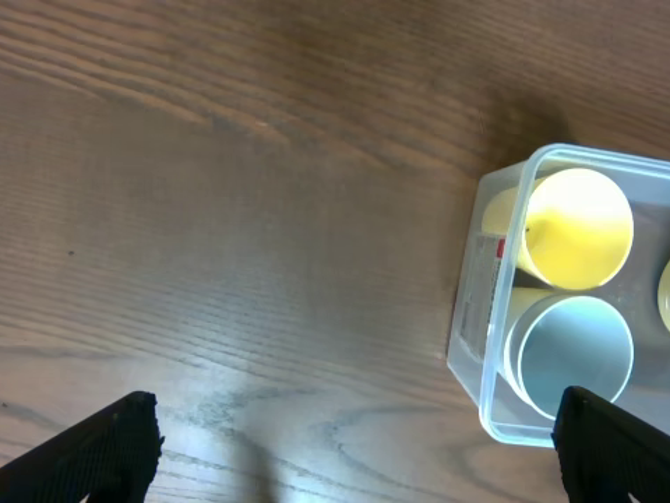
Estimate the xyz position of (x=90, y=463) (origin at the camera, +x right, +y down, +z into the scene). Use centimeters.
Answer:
(-4.1, 3.6, 7.7)

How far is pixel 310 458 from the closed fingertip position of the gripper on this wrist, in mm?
305

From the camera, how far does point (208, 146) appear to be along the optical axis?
0.337 m

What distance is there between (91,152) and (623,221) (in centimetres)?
36.6

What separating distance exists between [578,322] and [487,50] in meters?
0.216

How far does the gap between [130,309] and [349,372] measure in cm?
17.5

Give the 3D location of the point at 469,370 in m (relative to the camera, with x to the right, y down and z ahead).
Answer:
(0.100, 0.089, 0.334)

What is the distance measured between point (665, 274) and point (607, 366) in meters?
0.152

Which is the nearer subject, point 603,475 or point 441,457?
point 603,475

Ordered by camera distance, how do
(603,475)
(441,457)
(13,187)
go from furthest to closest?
(441,457)
(13,187)
(603,475)

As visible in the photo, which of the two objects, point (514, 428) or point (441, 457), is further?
point (441, 457)

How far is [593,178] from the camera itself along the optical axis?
0.897 ft

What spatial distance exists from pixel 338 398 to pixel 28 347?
23.5 centimetres

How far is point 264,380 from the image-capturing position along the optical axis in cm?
35.8

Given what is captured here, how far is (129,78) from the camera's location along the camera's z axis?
0.326 m

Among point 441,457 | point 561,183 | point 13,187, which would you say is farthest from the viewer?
point 441,457

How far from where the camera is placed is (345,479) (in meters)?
0.373

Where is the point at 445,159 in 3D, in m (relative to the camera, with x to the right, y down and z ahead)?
(0.088, -0.072, 0.357)

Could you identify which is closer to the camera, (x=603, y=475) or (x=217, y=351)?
(x=603, y=475)

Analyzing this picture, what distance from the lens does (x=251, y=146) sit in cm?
34.0

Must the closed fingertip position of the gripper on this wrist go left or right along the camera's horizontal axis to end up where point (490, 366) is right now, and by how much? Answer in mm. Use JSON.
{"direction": "right", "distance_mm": 92}

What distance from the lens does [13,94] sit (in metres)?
0.320

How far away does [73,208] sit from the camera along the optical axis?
1.086 feet

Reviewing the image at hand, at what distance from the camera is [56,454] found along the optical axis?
0.229ft

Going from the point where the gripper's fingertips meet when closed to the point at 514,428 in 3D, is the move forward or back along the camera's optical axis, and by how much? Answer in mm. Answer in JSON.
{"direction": "forward", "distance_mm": 186}

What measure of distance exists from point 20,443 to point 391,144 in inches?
14.18

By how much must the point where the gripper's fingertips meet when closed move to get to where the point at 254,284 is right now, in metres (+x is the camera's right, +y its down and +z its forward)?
(-0.063, -0.009, 0.255)
